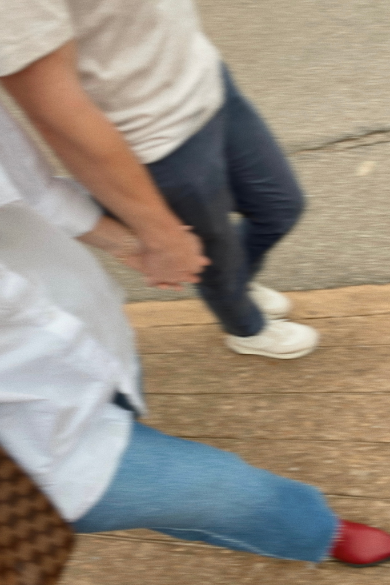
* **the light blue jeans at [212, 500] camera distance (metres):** 2.16
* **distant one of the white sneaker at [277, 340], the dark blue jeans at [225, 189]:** white sneaker
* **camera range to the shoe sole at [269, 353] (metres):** 3.13
